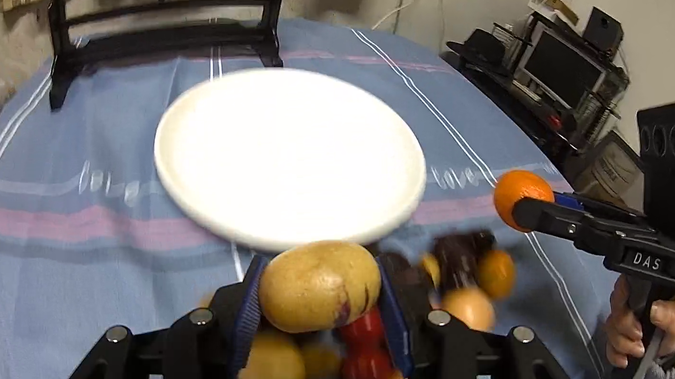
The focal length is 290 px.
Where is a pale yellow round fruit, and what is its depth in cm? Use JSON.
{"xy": [320, 285], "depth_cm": 8.8}
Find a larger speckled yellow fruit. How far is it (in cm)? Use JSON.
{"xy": [275, 371], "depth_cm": 12.7}
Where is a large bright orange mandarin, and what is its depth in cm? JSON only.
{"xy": [516, 184], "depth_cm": 15.3}
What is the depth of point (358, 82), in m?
0.429
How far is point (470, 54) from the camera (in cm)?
108.4
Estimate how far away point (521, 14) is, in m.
1.162
